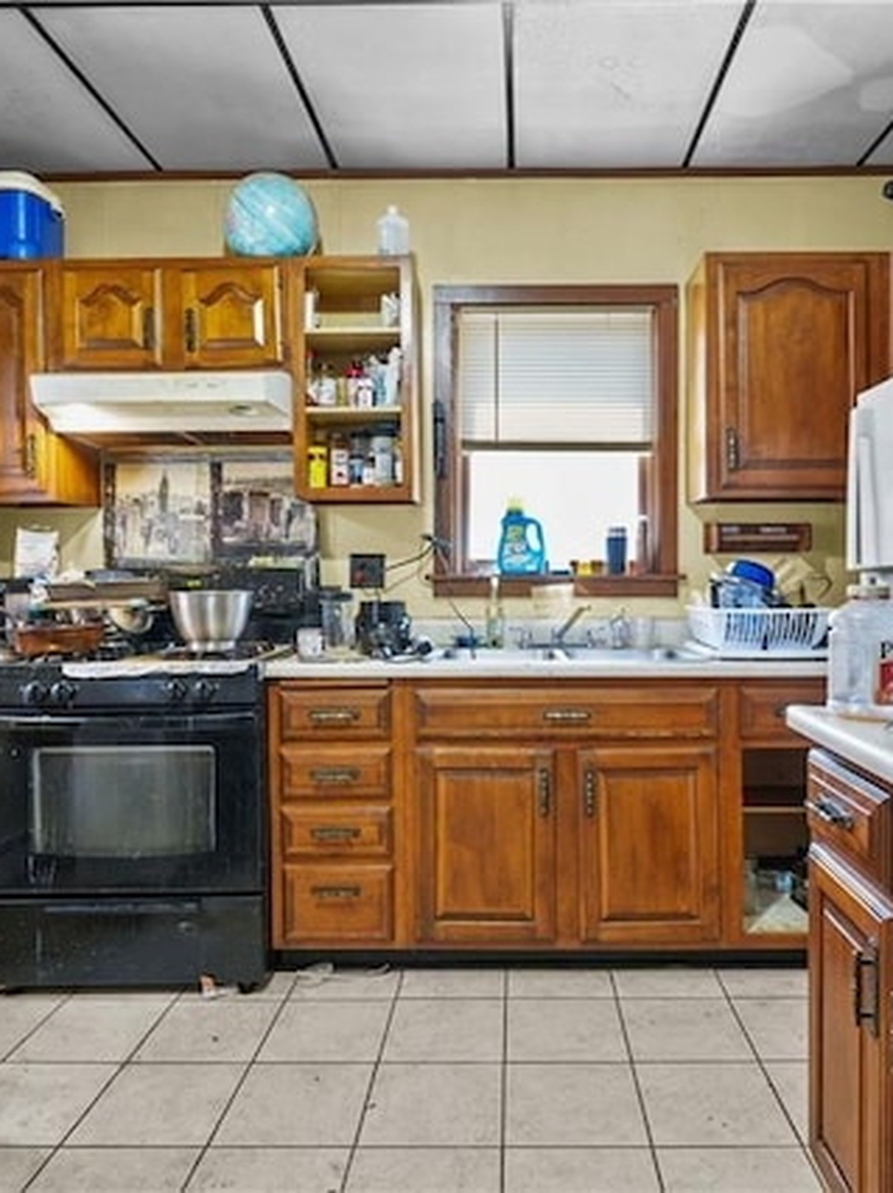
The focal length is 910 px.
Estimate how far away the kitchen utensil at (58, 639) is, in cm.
282.4
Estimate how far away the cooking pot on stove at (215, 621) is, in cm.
293.9
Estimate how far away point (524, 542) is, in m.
3.35
